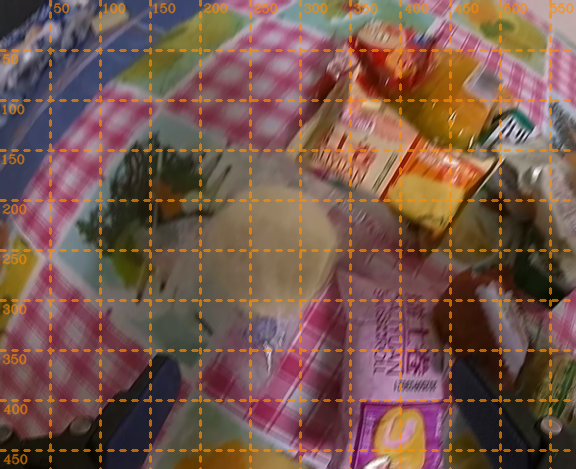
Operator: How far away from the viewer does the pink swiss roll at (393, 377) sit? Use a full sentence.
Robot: The z-distance from the camera to the pink swiss roll at (393, 377) is 4.2 inches.
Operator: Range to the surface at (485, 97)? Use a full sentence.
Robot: In camera coordinates, the surface at (485, 97) has a depth of 6.0 inches.
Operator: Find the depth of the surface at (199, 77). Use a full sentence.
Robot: Along the camera's viewing axis, the surface at (199, 77) is 8.1 inches out.
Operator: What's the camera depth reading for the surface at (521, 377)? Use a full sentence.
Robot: The scene depth at the surface at (521, 377) is 4.6 inches.
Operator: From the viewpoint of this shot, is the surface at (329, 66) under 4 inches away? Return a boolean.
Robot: false
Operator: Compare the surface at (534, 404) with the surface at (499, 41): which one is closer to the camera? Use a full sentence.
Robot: Of the surface at (499, 41) and the surface at (534, 404), the one nearer the lens is the surface at (534, 404).
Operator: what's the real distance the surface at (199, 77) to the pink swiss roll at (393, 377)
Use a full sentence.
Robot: The pink swiss roll at (393, 377) lies at a distance from the surface at (199, 77) of about 8.7 inches.
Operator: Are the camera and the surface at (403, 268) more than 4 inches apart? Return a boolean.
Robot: true
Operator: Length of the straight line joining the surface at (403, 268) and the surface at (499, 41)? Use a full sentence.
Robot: A straight line from the surface at (403, 268) to the surface at (499, 41) would be 11.0 inches long.
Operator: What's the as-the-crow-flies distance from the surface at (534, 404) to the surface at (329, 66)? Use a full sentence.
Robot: In the real scene, the surface at (534, 404) and the surface at (329, 66) are separated by 8.6 inches, point to point.
